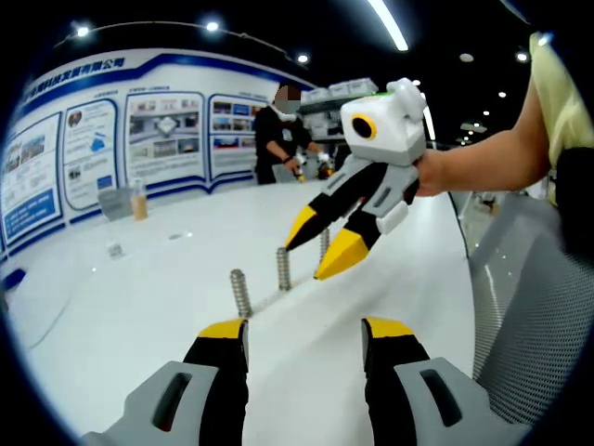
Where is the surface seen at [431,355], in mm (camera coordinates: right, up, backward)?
(125, -123, -129)

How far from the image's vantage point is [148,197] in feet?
5.281

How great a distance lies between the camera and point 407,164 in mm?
157

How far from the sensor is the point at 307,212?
0.203m

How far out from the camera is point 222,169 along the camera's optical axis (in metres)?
2.265

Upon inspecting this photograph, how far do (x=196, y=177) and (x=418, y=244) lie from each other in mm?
2303

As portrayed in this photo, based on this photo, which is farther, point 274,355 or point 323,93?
point 323,93

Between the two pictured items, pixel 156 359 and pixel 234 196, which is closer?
pixel 156 359

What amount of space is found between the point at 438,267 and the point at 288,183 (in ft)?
4.120

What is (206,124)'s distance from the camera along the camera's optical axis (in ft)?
6.307

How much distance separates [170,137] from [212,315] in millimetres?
2228

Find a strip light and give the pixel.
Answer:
(389, 22)

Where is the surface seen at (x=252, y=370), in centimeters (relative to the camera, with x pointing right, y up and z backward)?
(-4.2, -12.4, -13.6)

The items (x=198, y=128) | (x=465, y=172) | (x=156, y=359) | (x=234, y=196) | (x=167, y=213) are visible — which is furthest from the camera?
(x=198, y=128)

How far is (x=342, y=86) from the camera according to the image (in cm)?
208.7

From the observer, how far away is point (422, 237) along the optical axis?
0.401 meters

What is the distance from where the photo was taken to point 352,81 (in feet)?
6.470

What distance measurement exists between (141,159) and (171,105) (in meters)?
0.679
